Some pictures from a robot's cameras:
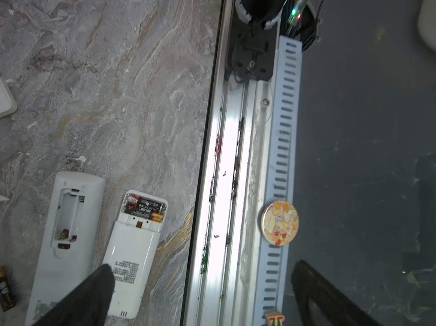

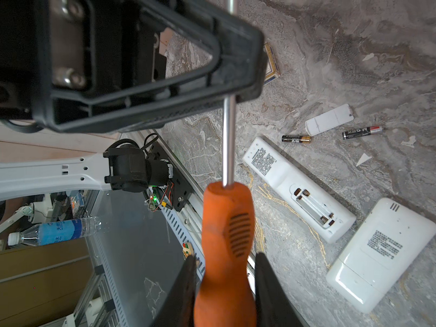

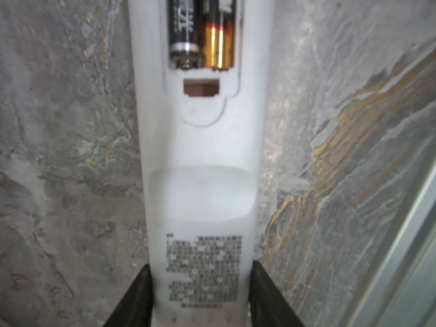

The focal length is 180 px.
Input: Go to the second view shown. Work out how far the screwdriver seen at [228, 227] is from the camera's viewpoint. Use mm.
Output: The screwdriver seen at [228, 227] appears at a camera distance of 68 millimeters.
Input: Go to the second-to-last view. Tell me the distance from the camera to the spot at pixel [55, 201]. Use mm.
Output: The estimated depth of the spot at pixel [55, 201] from the camera is 1026 millimeters.
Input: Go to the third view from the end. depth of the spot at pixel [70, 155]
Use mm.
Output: The range from the camera to the spot at pixel [70, 155] is 204 millimeters.
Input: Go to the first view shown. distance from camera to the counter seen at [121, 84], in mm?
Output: The camera is separated from the counter seen at [121, 84] by 227 millimeters.
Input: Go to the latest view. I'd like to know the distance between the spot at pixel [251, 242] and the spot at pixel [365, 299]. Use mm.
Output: The direct distance between the spot at pixel [251, 242] and the spot at pixel [365, 299] works out to 99 millimeters.
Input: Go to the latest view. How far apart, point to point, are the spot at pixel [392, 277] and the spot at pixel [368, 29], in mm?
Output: The distance of the spot at pixel [392, 277] from the spot at pixel [368, 29] is about 125 millimeters.
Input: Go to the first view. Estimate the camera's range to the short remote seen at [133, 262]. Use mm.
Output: In camera coordinates, the short remote seen at [133, 262] has a depth of 197 millimeters.
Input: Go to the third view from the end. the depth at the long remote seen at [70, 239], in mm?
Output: The image puts the long remote seen at [70, 239] at a depth of 184 millimeters.
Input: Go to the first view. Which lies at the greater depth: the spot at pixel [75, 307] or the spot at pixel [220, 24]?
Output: For the spot at pixel [75, 307] versus the spot at pixel [220, 24], the deeper object is the spot at pixel [220, 24].
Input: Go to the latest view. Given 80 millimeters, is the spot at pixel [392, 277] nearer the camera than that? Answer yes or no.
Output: No.
